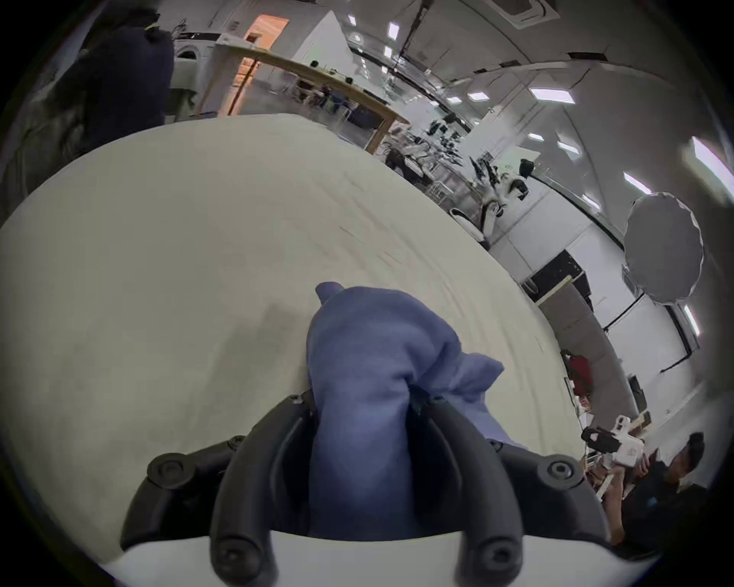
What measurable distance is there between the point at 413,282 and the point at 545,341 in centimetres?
100.1

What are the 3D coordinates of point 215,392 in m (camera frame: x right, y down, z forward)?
(-0.093, 0.060, 0.103)

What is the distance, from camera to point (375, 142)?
141.4 centimetres

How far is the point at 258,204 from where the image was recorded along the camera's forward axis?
21.9 cm

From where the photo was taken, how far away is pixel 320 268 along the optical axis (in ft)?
0.701

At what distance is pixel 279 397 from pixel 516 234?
389.1cm

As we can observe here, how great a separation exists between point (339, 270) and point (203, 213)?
0.514 feet

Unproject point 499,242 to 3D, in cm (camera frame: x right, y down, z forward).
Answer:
(226.2, -88.8, 319.9)

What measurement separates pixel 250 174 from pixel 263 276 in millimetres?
189

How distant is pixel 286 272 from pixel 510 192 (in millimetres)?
2814

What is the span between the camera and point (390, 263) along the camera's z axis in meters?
0.303

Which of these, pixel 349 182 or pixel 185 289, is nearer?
pixel 185 289

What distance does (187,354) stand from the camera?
0.339 ft

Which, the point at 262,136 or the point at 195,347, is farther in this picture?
the point at 262,136

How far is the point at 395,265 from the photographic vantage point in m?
0.309

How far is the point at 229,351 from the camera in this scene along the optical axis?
0.123 m

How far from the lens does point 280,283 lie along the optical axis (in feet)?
0.576

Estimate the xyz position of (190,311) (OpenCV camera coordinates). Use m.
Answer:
(-0.122, 0.012, 0.119)

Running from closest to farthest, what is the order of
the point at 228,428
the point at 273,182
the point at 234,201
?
the point at 228,428 → the point at 234,201 → the point at 273,182

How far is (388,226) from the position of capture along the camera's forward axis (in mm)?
392

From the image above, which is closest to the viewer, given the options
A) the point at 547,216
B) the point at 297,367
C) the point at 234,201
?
the point at 297,367

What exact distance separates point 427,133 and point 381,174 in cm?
329.6

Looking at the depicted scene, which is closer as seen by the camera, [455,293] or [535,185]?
[455,293]
